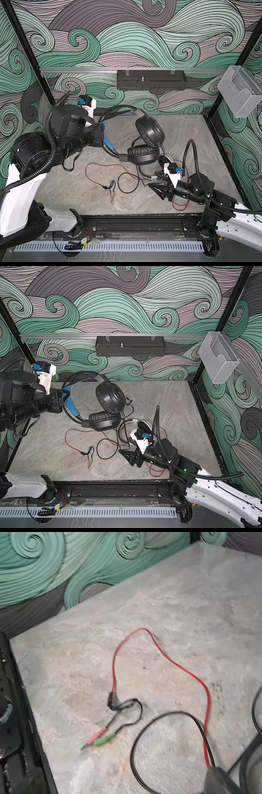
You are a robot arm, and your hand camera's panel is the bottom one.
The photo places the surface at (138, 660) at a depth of 49.1 centimeters.
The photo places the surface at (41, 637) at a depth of 62.6 centimeters.
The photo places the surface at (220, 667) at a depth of 43.4 centimeters.
